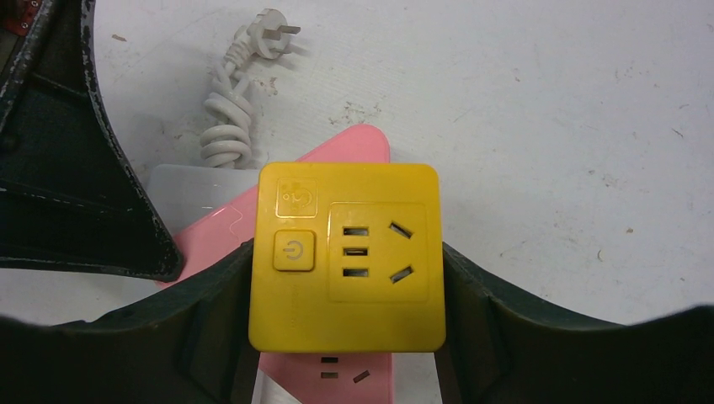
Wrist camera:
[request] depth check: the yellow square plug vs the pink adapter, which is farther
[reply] the pink adapter
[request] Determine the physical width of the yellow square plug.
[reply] around 5.6 cm
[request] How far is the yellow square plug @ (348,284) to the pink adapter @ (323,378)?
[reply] around 7.4 cm
